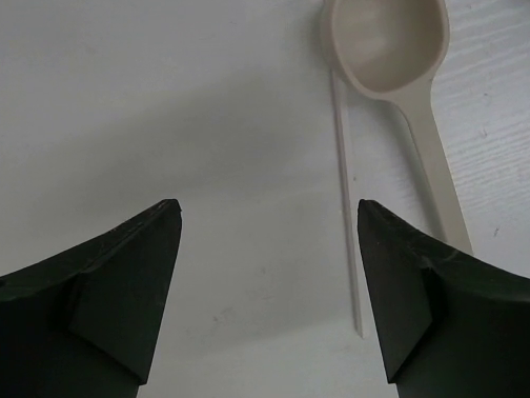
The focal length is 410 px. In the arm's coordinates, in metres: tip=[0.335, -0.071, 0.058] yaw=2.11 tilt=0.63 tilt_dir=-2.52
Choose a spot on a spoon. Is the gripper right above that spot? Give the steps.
Spoon: pixel (385, 25)
Spot straight below the gripper: (274, 174)
Offset right in the image ≈ 0.046 m
Offset up in the image ≈ 0.065 m
Image right, in the arm's axes = (cos(yaw), sin(yaw)) = (cos(2.11), sin(2.11)) = (-0.513, 0.858)
Image up, in the arm's axes = (-sin(yaw), cos(yaw)) = (-0.858, -0.513)
Move = offset right × image right + offset up × image up = 0.046 × (-0.513, 0.858) + 0.065 × (-0.858, -0.513) = (-0.079, 0.006) m
Target = tip + move = (0.335, -0.071) + (-0.079, 0.006) = (0.256, -0.065) m
Length of the move = √((-0.079)² + 0.006²) = 0.079 m
Lined up (within 0.02 m)? 0.079 ≥ 0.02, so no
